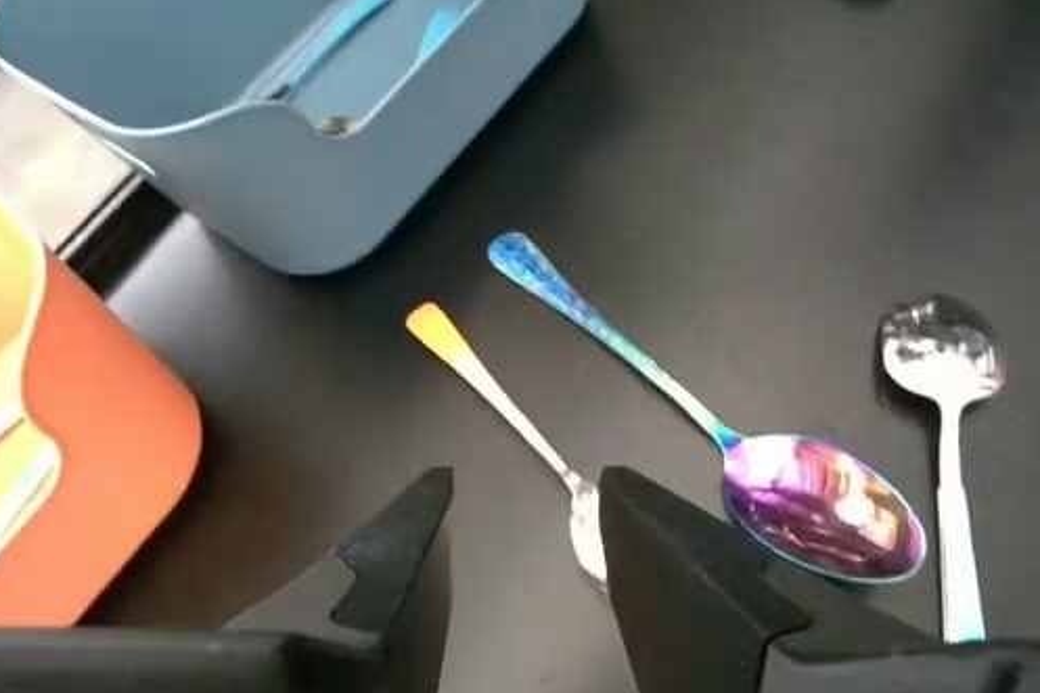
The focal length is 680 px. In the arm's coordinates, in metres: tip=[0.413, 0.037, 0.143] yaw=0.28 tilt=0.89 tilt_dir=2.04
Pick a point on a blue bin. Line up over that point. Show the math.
Blue bin: at (160, 65)
Going straight down, the gripper lands at: (588, 634)
Error right in the picture ~ -0.200 m
Error up in the picture ~ 0.286 m
Picture right, in the arm's axes = (cos(yaw), sin(yaw)) = (cos(0.28), sin(0.28)) = (0.961, 0.276)
Picture up, in the arm's axes = (-sin(yaw), cos(yaw)) = (-0.276, 0.961)
Move = error right * picture right + error up * picture up = -0.200 * (0.961, 0.276) + 0.286 * (-0.276, 0.961) = (-0.271, 0.220) m
Target = tip + move = (0.413, 0.037) + (-0.271, 0.220) = (0.142, 0.257) m
Length of the move = sqrt((-0.271)**2 + 0.220**2) = 0.349 m
Lined up before moving (within 0.02 m)? 0.349 >= 0.02, so no
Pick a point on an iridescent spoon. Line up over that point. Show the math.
Iridescent spoon: at (817, 505)
Going straight down, the gripper lands at: (588, 634)
Error right in the picture ~ 0.076 m
Error up in the picture ~ 0.031 m
Picture right, in the arm's axes = (cos(yaw), sin(yaw)) = (cos(0.28), sin(0.28)) = (0.961, 0.276)
Picture up, in the arm's axes = (-sin(yaw), cos(yaw)) = (-0.276, 0.961)
Move = error right * picture right + error up * picture up = 0.076 * (0.961, 0.276) + 0.031 * (-0.276, 0.961) = (0.064, 0.051) m
Target = tip + move = (0.413, 0.037) + (0.064, 0.051) = (0.477, 0.088) m
Length of the move = sqrt(0.064**2 + 0.051**2) = 0.082 m
Lined up before moving (within 0.02 m)? 0.082 >= 0.02, so no
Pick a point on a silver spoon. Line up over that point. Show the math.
Silver spoon: at (942, 356)
Going straight down, the gripper lands at: (588, 634)
Error right in the picture ~ 0.133 m
Error up in the picture ~ 0.087 m
Picture right, in the arm's axes = (cos(yaw), sin(yaw)) = (cos(0.28), sin(0.28)) = (0.961, 0.276)
Picture up, in the arm's axes = (-sin(yaw), cos(yaw)) = (-0.276, 0.961)
Move = error right * picture right + error up * picture up = 0.133 * (0.961, 0.276) + 0.087 * (-0.276, 0.961) = (0.104, 0.120) m
Target = tip + move = (0.413, 0.037) + (0.104, 0.120) = (0.517, 0.157) m
Length of the move = sqrt(0.104**2 + 0.120**2) = 0.159 m
Lined up before moving (within 0.02 m)? 0.159 >= 0.02, so no
